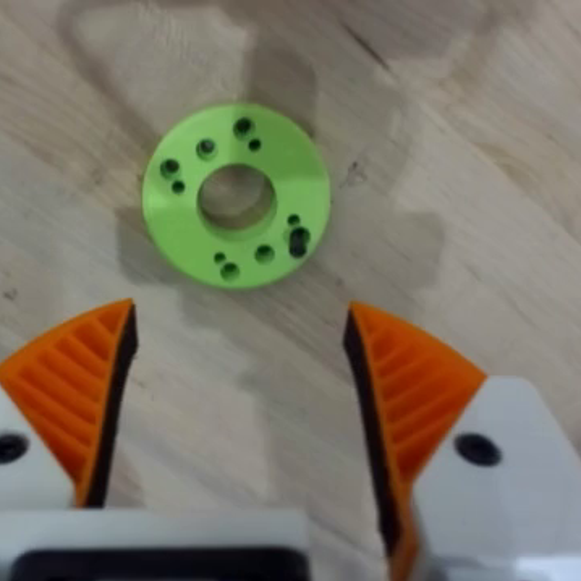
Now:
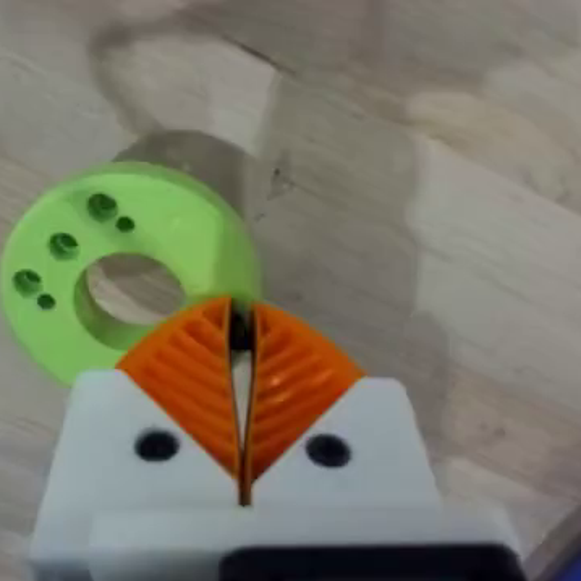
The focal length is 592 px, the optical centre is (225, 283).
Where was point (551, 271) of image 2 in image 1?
[562, 303]
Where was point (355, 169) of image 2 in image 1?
[425, 177]
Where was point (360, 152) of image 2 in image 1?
[433, 164]
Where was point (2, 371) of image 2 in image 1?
[44, 295]
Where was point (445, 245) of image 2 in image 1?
[482, 262]
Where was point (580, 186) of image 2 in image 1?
out of view
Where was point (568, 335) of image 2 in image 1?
[559, 361]
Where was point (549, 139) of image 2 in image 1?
out of view
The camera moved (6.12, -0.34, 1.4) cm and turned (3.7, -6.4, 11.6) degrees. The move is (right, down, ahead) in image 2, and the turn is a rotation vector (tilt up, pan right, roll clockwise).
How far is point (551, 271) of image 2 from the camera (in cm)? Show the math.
In image 1: (562, 303)
Lens distortion: small
Without the rotation = (562, 303) rotated by (-3.7, 6.4, -11.6) degrees = (657, 264)
Shift in x = 657 - 551 = 106 px
Pixels from centre = 657 - 225 = 432 px
Depth = (focal length · move right - pixels from centre · move ahead) / shift = (592 · 6.12 - 432 · 1.4) / 106 = (3623.04 - 604.8) / 106 = 3018.24 / 106 = 28.5 cm
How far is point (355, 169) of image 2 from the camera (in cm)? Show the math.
In image 1: (425, 177)
Lens distortion: small
Without the rotation = (425, 177) rotated by (-3.7, 6.4, -11.6) degrees = (476, 166)
Shift in x = 476 - 355 = 121 px
Pixels from centre = 476 - 225 = 251 px
Depth = (focal length · move right - pixels from centre · move ahead) / shift = (592 · 6.12 - 251 · 1.4) / 121 = (3623.04 - 351.4) / 121 = 3271.64 / 121 = 27.0 cm
